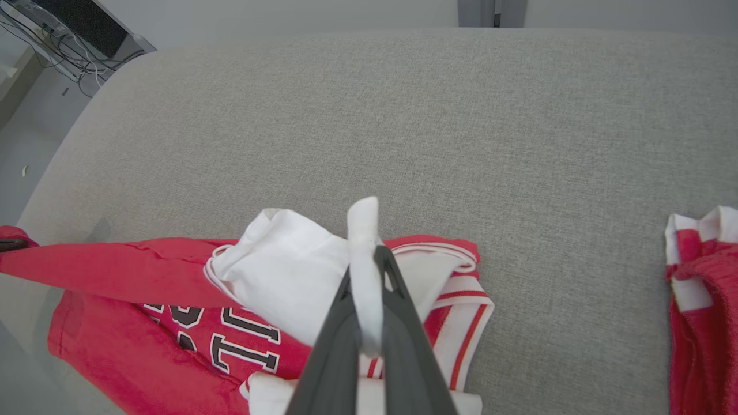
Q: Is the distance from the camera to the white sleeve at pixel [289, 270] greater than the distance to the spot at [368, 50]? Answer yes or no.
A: no
